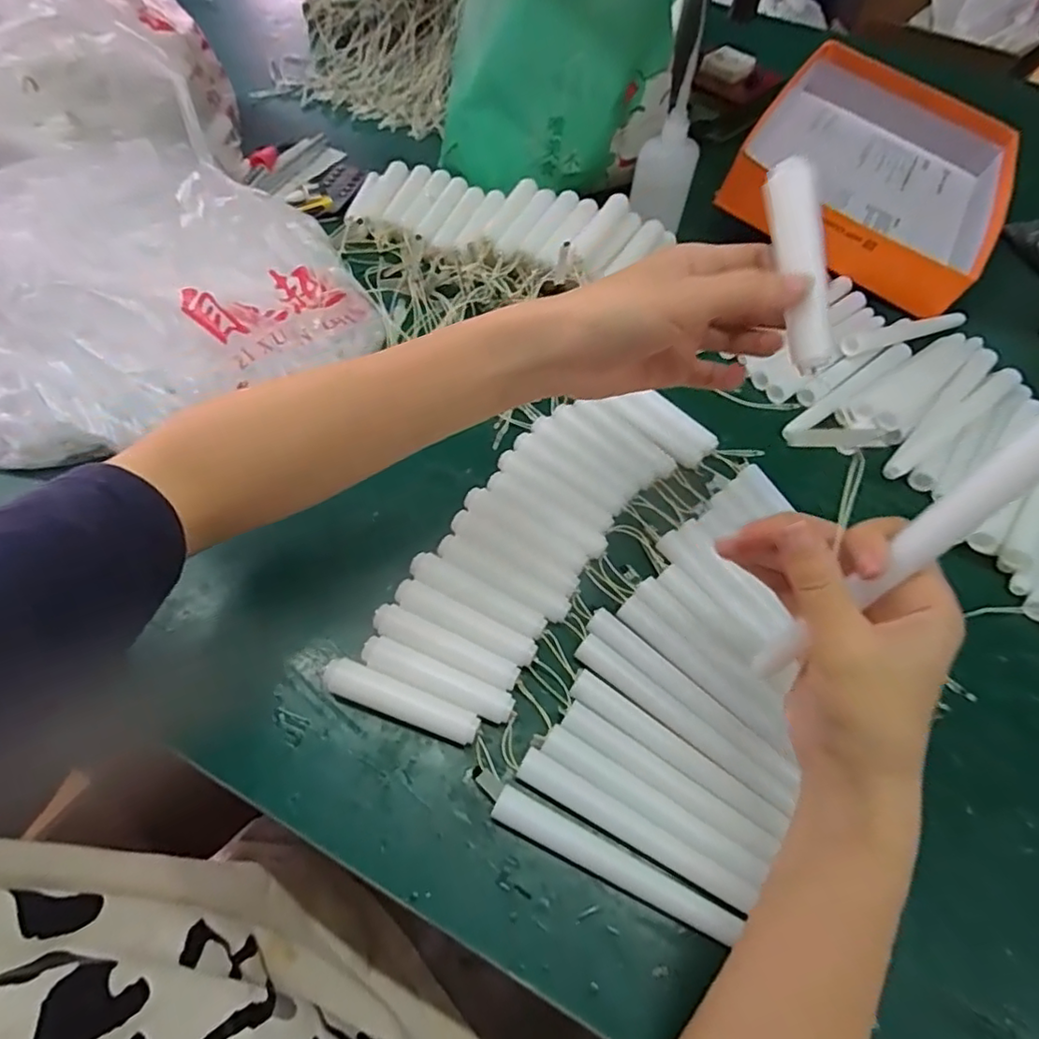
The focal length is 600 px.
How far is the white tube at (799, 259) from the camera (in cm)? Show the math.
Opposite edges: (785, 159), (816, 371)
True size ≈ 9.4 cm
Size in pixels = √((816 - 785)² + (371 - 159)²) = 214 px
Distance from the camera = focal length × true size / size in pixels = 600 × 9.4 / 214 = 26.4 cm
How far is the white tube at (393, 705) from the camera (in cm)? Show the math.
Opposite edges: (324, 670), (476, 733)
True size ≈ 9.1 cm
Size in pixels = √((476 - 324)² + (733 - 670)²) = 165 px
Distance from the camera = focal length × true size / size in pixels = 600 × 9.1 / 165 = 33.1 cm
